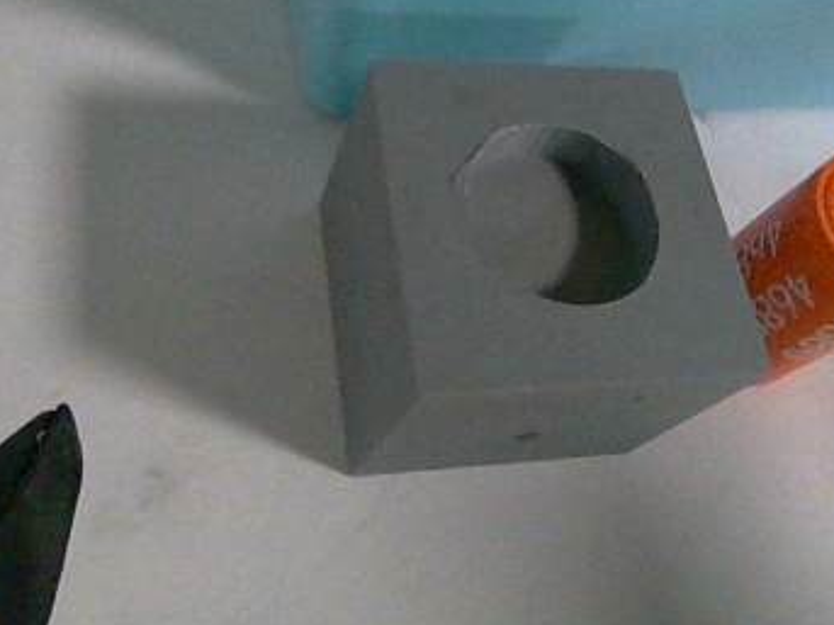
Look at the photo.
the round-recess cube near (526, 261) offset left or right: Right 0.03 m.
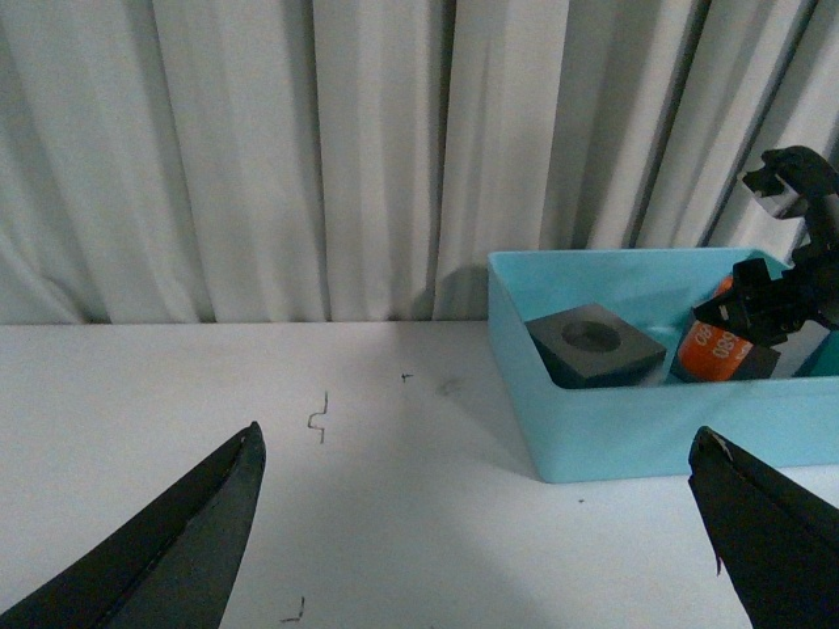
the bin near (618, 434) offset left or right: Right 0.14 m.
